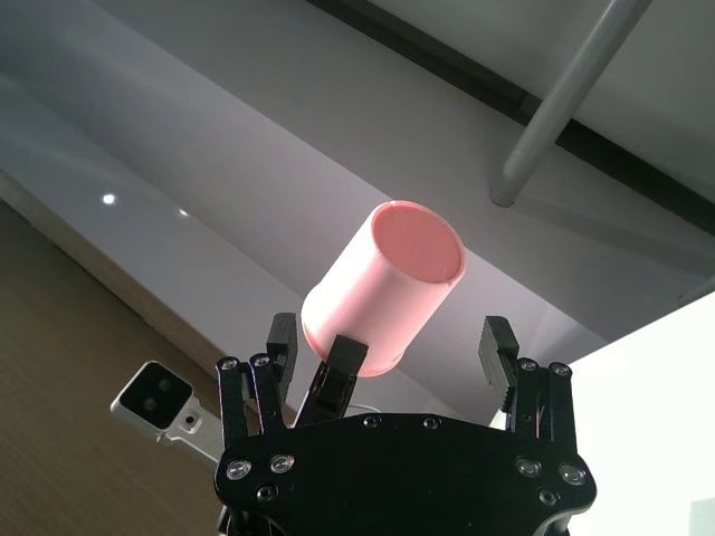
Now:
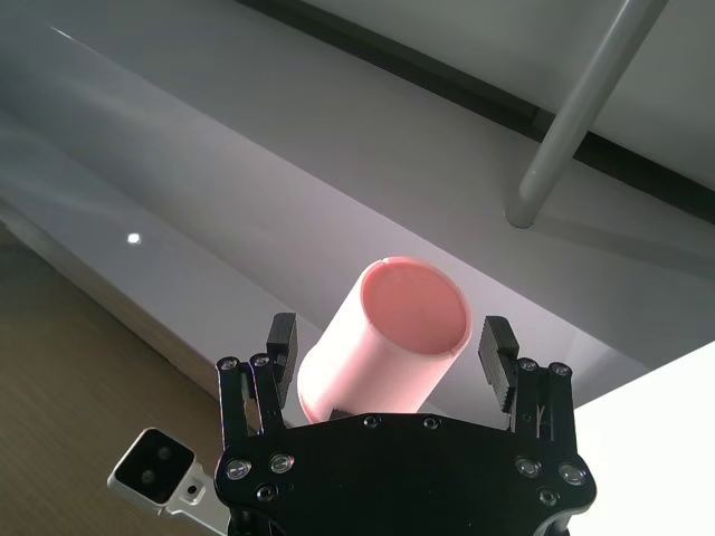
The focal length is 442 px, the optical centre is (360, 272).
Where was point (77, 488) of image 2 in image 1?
[50, 440]
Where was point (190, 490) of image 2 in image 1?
[188, 420]
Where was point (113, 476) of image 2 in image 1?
[117, 401]
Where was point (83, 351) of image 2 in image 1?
[57, 306]
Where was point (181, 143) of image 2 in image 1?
[169, 100]
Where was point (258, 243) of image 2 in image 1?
[243, 208]
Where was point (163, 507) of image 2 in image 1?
[163, 433]
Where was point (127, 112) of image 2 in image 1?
[113, 63]
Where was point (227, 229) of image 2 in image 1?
[211, 192]
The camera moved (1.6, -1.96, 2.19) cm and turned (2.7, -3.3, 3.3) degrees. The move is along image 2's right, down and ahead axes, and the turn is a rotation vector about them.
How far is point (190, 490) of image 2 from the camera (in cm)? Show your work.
In image 1: (188, 420)
Lens distortion: small
Without the rotation = (188, 420) rotated by (-2.7, 3.3, -3.3) degrees = (223, 449)
Parallax in y = 449 - 490 = -41 px
Pixels from centre = 449 - 272 = 177 px
Depth = (focal length × move down - pixels from centre × move ahead) / parallax = (442 × (-1.96) - 177 × 2.19) / (-41) = (-866.32 - 387.63) / (-41) = -1253.95 / (-41) = 30.6 cm
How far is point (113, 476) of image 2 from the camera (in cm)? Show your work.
In image 1: (117, 401)
Lens distortion: small
Without the rotation = (117, 401) rotated by (-2.7, 3.3, -3.3) degrees = (154, 433)
Parallax in y = 433 - 476 = -43 px
Pixels from centre = 433 - 272 = 161 px
Depth = (focal length × move down - pixels from centre × move ahead) / parallax = (442 × (-1.96) - 161 × 2.19) / (-43) = (-866.32 - 352.59) / (-43) = -1218.91 / (-43) = 28.3 cm
